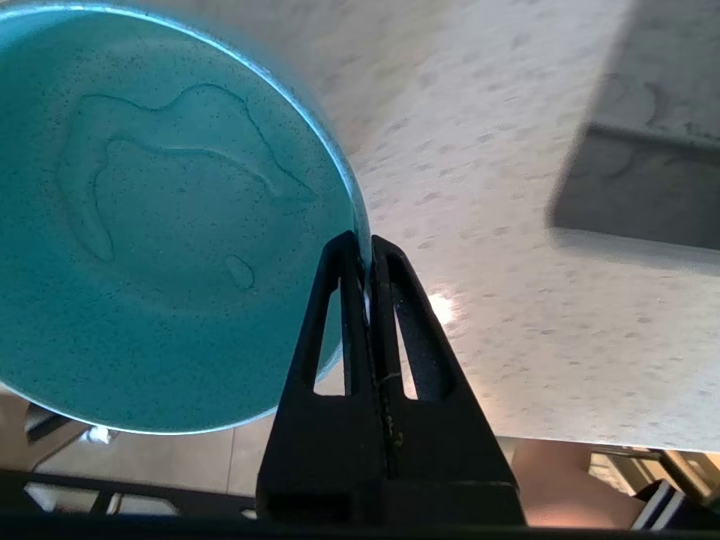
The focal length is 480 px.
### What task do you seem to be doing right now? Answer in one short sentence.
I seem to be gripping a bowl by its rim to move it.

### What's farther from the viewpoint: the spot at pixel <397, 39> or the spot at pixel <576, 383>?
spot at pixel <576, 383>

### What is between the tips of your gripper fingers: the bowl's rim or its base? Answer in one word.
Rim

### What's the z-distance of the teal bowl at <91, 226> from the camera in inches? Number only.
6.7

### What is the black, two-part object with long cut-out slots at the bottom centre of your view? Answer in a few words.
Your gripper's fingers

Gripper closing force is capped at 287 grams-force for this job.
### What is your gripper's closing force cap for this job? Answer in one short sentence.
The closing force cap is 287 grams-force.

